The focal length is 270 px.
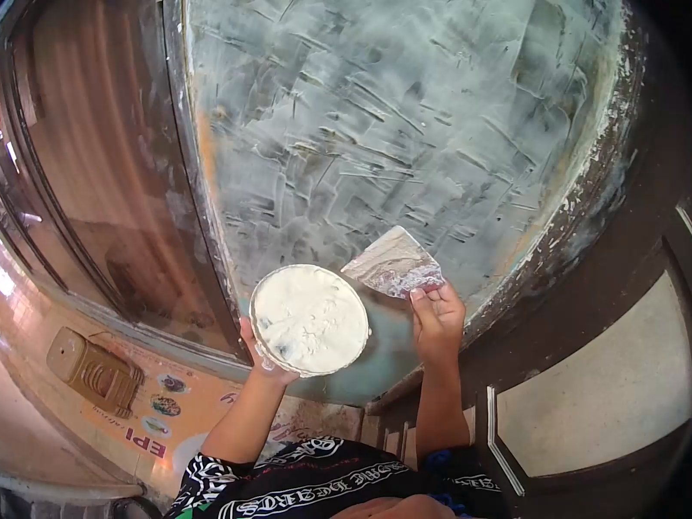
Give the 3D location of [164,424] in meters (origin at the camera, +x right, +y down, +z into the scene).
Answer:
(-1.052, 1.002, 1.084)

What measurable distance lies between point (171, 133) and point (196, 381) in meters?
1.59

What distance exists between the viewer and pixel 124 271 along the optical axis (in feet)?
3.71

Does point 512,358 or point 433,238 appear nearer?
point 433,238

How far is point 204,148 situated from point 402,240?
12.27 inches

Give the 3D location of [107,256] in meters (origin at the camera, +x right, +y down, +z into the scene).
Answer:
(-1.325, -0.024, 1.046)

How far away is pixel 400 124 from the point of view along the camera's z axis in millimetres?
294

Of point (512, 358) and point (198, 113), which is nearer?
point (198, 113)

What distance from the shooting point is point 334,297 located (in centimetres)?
36.4

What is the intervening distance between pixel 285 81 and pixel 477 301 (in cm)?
53.7

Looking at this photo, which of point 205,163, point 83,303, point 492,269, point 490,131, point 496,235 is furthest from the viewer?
point 83,303

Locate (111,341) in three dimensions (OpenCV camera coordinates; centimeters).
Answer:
(-164.7, 59.1, 126.7)

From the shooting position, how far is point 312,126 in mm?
307

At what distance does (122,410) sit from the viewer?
0.94m

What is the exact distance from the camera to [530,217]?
1.173 ft

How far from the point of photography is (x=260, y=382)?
334mm

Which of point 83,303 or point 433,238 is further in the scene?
point 83,303

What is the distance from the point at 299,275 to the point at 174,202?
0.30m

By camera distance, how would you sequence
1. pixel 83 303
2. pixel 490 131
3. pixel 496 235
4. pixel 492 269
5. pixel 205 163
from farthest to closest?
pixel 83 303 → pixel 492 269 → pixel 496 235 → pixel 205 163 → pixel 490 131

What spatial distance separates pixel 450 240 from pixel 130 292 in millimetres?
1744

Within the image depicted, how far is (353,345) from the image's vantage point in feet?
1.07

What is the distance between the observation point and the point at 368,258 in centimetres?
32.7

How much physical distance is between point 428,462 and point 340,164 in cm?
48.1
